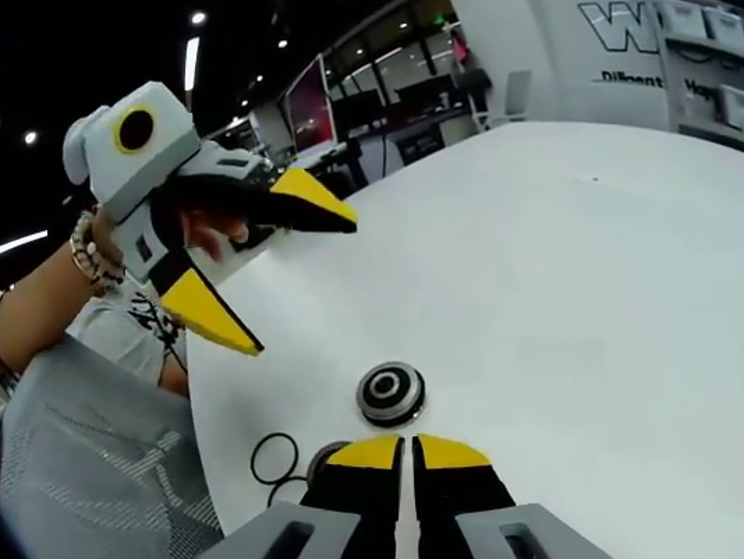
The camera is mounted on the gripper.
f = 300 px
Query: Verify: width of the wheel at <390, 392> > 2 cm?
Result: yep
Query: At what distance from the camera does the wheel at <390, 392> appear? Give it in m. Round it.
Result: 0.17 m
